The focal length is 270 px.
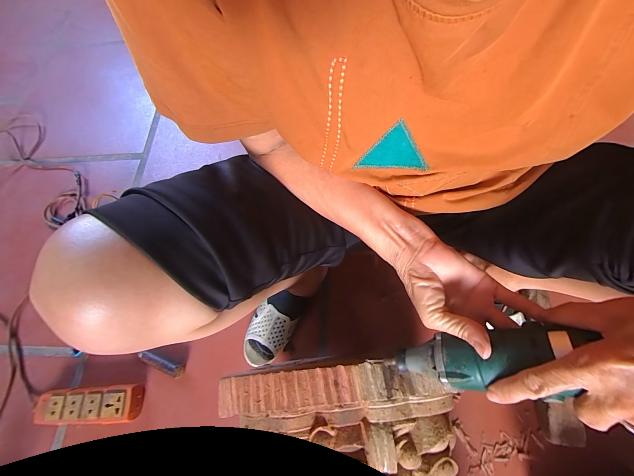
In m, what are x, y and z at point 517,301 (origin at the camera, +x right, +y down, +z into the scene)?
(0.197, 0.062, 0.268)

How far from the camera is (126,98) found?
34.53 inches

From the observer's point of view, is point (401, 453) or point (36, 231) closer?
point (401, 453)

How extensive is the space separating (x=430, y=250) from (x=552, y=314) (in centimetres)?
11.0

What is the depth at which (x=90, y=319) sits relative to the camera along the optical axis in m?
0.169

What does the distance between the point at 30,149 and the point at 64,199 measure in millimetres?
256

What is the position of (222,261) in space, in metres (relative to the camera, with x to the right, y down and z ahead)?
(-0.074, 0.018, 0.215)

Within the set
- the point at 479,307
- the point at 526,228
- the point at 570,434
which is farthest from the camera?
the point at 570,434

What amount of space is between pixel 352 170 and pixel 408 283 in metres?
0.130

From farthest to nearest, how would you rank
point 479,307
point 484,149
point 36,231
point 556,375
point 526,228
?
point 36,231 → point 526,228 → point 479,307 → point 484,149 → point 556,375

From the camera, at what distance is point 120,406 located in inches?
20.24

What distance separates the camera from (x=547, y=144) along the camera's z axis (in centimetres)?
22.2

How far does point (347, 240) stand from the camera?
0.376m

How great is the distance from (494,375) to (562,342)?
0.057 metres

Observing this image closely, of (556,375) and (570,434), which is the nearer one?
(556,375)

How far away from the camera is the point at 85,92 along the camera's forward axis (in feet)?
3.041

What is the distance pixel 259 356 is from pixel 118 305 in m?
0.409

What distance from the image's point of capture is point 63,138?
85.2 cm

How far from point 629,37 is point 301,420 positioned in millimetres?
423

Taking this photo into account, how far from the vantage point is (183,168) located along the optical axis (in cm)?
74.7

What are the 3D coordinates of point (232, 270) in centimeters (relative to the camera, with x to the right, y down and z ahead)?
(-6.8, 2.6, 22.0)

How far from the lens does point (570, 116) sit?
20.7cm

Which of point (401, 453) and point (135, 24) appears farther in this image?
point (401, 453)
